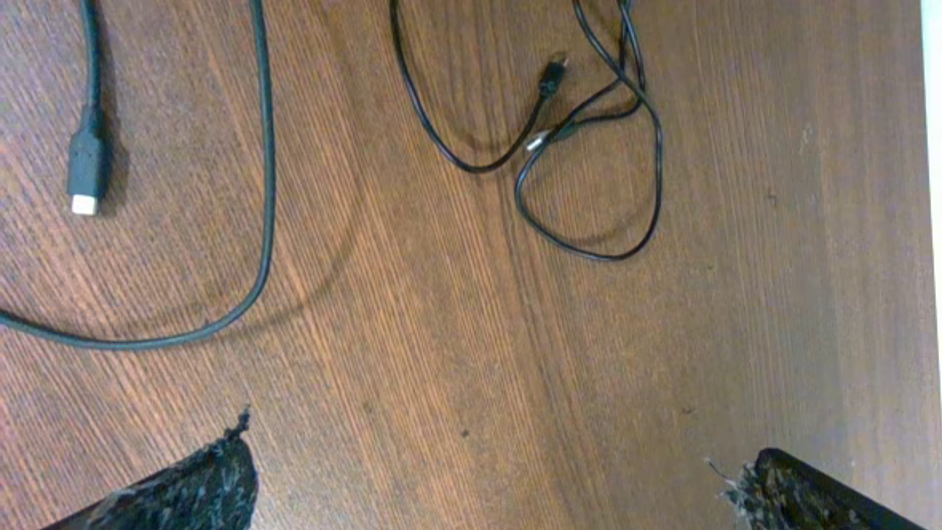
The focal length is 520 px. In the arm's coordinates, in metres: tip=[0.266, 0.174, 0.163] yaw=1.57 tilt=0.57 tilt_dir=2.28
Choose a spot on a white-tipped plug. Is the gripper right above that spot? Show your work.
White-tipped plug: at (88, 160)
Spot straight below the gripper: (351, 324)
Offset right in the image ~ -0.098 m
Offset up in the image ~ 0.072 m
Image right, in the arm's axes = (cos(yaw), sin(yaw)) = (cos(1.57), sin(1.57)) = (0.001, 1.000)
Image up, in the arm's axes = (-sin(yaw), cos(yaw)) = (-1.000, 0.001)
Move = offset right * image right + offset up * image up = -0.098 * (0.001, 1.000) + 0.072 * (-1.000, 0.001) = (-0.072, -0.098) m
Target = tip + move = (0.266, 0.174) + (-0.072, -0.098) = (0.194, 0.076) m
Length of the move = sqrt((-0.072)**2 + (-0.098)**2) = 0.122 m
Lined up (within 0.02 m)? 0.122 >= 0.02, so no
